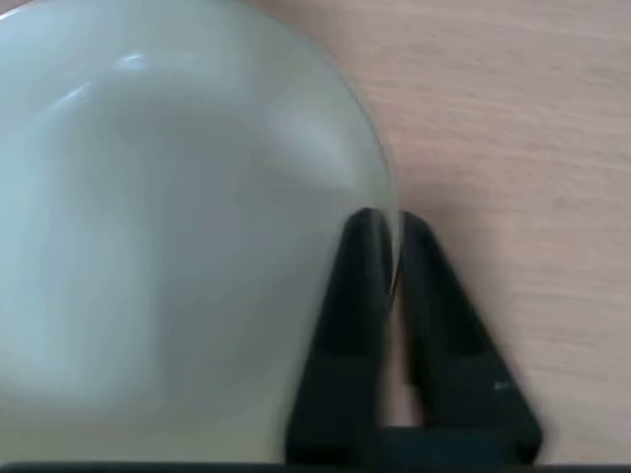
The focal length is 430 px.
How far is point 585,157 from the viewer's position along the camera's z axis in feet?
0.495

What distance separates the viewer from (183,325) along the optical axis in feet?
0.492

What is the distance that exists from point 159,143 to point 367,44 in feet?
0.293

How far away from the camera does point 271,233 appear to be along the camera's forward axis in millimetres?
153

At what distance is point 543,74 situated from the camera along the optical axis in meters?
0.162

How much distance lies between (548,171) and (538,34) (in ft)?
0.203

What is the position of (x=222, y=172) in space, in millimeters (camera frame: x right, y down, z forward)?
(-34, -23, 162)

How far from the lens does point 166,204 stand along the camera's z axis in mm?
163

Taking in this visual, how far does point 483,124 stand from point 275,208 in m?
0.084

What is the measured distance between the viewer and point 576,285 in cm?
13.8

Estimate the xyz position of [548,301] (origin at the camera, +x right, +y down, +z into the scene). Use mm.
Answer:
(78, 22, 137)

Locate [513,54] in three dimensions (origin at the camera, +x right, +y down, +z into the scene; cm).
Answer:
(7.9, -7.3, 16.5)

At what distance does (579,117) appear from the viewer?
15.6cm

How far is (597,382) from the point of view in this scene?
128mm

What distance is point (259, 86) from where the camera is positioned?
15.7cm

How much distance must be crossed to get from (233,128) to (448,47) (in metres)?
0.091

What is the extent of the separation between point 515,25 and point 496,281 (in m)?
0.109

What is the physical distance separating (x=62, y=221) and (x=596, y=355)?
0.189 meters
